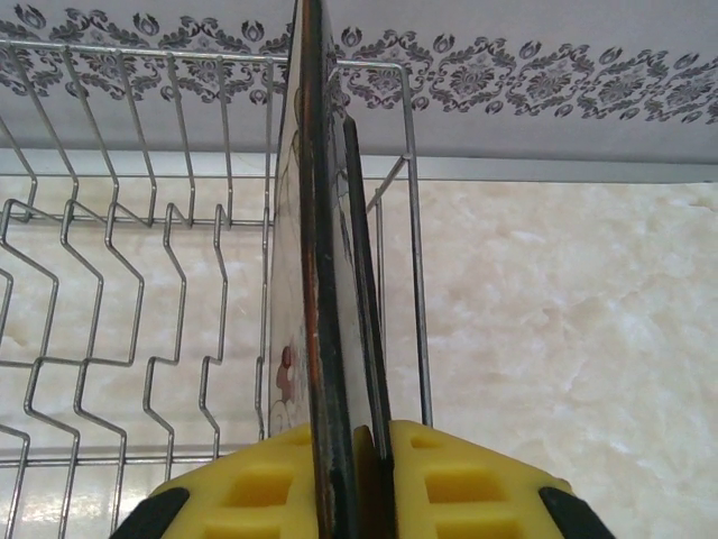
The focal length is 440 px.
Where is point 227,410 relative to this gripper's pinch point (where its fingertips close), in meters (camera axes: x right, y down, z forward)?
(-0.086, 0.053, 0.192)

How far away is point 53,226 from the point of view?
12.13 inches

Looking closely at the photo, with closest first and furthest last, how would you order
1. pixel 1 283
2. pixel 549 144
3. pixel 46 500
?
pixel 46 500 < pixel 1 283 < pixel 549 144

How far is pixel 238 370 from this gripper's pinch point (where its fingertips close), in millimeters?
219

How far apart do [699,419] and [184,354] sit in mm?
382

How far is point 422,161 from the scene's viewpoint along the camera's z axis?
385mm

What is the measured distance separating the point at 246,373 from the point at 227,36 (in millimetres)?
211

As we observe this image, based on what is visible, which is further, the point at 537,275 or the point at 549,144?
the point at 549,144

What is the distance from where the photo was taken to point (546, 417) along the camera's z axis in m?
0.32

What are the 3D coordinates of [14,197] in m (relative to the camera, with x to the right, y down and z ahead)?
(-0.246, -0.055, 0.311)

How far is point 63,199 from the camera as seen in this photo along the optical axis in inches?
12.43

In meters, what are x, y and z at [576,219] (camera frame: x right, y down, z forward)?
(0.183, -0.046, 0.371)

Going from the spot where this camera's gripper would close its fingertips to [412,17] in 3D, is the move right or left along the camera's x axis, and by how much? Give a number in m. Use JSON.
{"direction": "right", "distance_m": 0.031}

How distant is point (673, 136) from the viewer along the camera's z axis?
393 mm

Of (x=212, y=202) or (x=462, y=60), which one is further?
(x=212, y=202)

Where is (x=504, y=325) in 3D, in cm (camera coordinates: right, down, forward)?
(10.9, 3.8, 33.2)

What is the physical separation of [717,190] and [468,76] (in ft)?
0.92

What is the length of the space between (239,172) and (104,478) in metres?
0.23

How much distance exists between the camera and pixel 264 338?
0.988 ft

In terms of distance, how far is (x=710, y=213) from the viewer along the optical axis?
0.40 meters

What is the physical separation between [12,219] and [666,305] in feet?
1.65

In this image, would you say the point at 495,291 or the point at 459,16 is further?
the point at 495,291

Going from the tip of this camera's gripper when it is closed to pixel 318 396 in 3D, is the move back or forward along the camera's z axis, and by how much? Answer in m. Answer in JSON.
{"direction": "back", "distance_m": 0.025}

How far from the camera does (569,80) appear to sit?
1.045 ft

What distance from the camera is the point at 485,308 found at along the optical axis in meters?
0.33

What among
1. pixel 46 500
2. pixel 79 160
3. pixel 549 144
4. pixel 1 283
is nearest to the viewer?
pixel 46 500

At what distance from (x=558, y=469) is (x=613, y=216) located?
21.6cm
